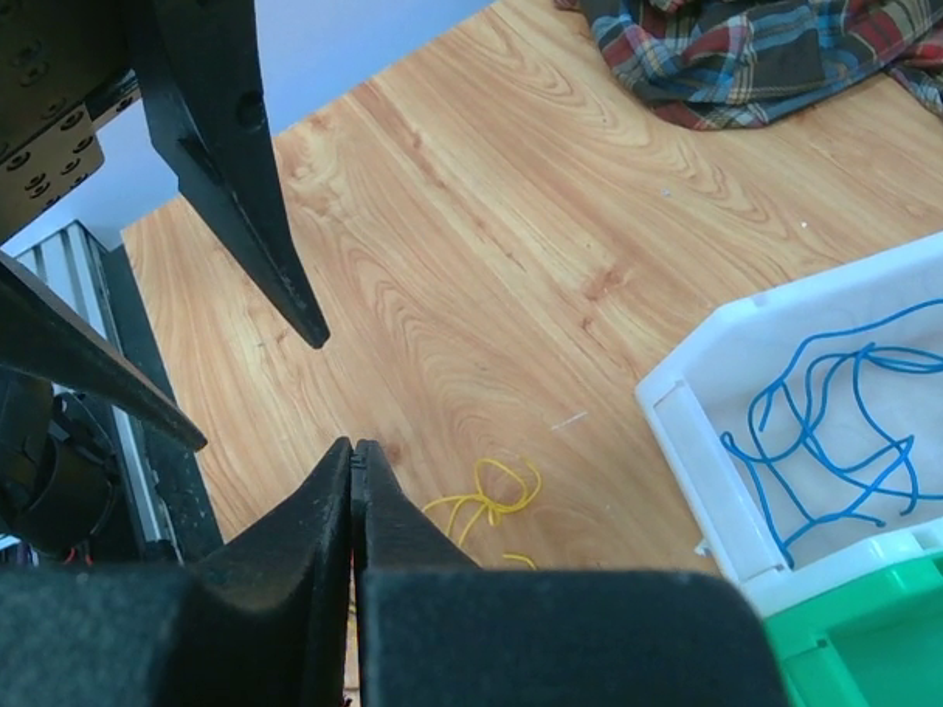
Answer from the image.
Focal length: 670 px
### Tell me the sideways distance I'd have to cover to line up with the plaid cloth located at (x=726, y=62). (Unit: inches) Digits only. Use signs: + is right.
9.2

